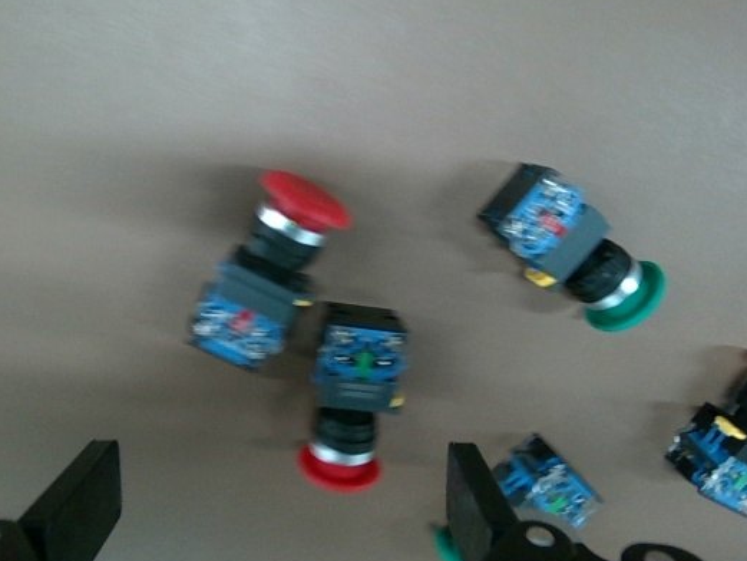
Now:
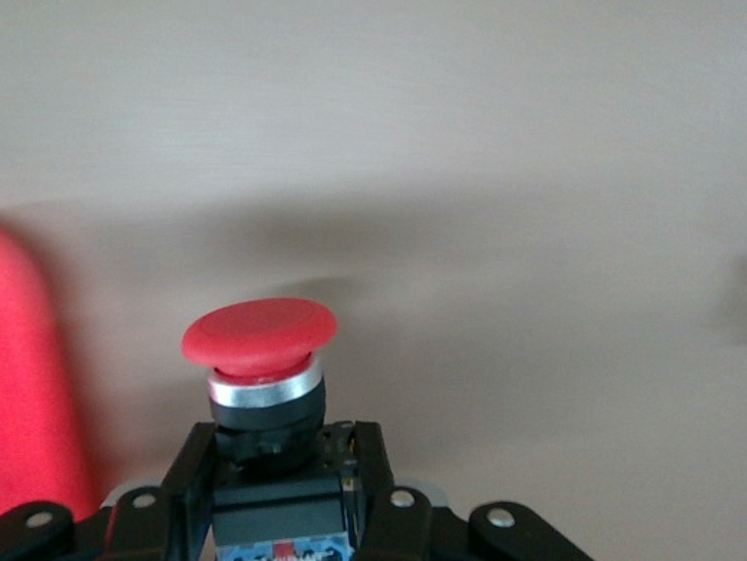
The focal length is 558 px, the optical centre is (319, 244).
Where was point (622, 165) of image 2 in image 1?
[391, 34]
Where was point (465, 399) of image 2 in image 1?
[180, 198]
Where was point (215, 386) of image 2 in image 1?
moved
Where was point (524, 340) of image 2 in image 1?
[250, 163]
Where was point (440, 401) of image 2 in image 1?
[157, 191]
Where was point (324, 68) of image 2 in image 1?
out of view
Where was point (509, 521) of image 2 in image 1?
on the gripper
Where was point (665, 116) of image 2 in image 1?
[444, 4]
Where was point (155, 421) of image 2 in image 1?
out of view
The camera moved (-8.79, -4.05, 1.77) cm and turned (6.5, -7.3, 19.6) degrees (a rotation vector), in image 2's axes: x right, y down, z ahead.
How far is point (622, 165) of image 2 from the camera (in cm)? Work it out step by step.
Same point in image 1: (391, 34)
Lens distortion: small
Without the rotation = (391, 34) rotated by (-6.5, 7.3, -19.6) degrees = (396, 76)
Parallax in x = 396 - 622 = -226 px
Pixels from centre = 396 - 319 = 77 px
Depth = (focal length * move right - pixels from centre * move ahead) / parallax = (558 * (-8.79) - 77 * 1.77) / (-226) = (-4904.82 - 136.29) / (-226) = -5041.11 / (-226) = 22.3 cm
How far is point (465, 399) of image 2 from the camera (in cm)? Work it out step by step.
Same point in image 1: (180, 198)
Lens distortion: small
Without the rotation = (180, 198) rotated by (-6.5, 7.3, -19.6) degrees = (256, 297)
Parallax in x = 256 - 465 = -209 px
Pixels from centre = 256 - 319 = -63 px
Depth = (focal length * move right - pixels from centre * move ahead) / parallax = (558 * (-8.79) - (-63) * 1.77) / (-209) = (-4904.82 - (-111.51)) / (-209) = -4793.31 / (-209) = 22.9 cm
